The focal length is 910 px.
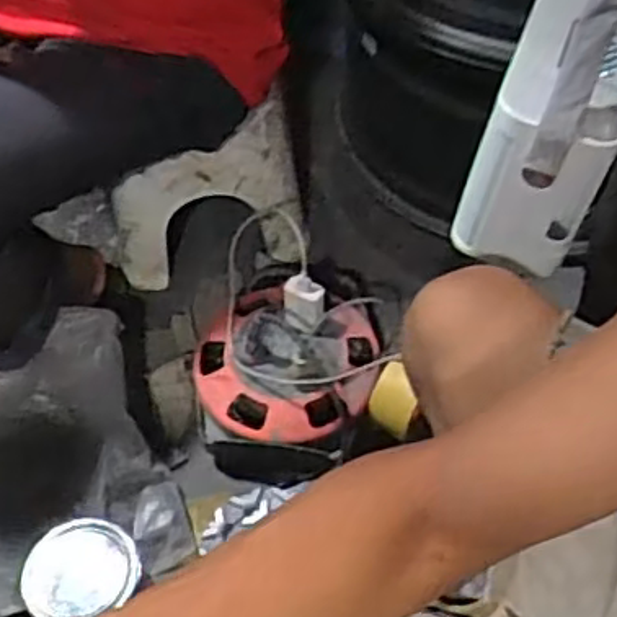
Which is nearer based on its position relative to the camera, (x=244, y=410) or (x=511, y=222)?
(x=511, y=222)

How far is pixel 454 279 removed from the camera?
654mm

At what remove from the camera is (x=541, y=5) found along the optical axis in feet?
2.470

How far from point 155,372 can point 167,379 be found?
19 mm

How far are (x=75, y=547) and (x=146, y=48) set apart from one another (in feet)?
1.499

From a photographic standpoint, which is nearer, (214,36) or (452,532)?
(452,532)

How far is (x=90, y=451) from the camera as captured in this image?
915mm

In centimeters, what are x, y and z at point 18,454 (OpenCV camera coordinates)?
(-29.3, 14.8, 92.0)

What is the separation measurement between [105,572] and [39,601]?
0.063 metres

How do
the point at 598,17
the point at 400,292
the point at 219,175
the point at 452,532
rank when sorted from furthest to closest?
the point at 400,292 → the point at 219,175 → the point at 598,17 → the point at 452,532

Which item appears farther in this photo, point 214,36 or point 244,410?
point 244,410

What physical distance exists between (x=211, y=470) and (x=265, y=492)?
7.4cm

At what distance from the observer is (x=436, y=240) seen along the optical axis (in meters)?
1.149

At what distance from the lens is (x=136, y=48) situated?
838 mm

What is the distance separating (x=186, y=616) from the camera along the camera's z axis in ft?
1.348

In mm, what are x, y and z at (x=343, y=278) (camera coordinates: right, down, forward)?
(43, -37, 1117)

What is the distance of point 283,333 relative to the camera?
0.978 m

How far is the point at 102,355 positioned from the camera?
3.132 feet

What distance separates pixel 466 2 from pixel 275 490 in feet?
1.702

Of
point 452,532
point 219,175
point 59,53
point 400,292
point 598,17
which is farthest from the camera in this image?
point 400,292

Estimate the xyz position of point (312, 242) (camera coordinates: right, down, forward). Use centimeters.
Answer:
(0.5, -8.2, 113.9)

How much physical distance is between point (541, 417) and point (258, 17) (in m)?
0.611

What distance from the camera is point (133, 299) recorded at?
112.8 centimetres
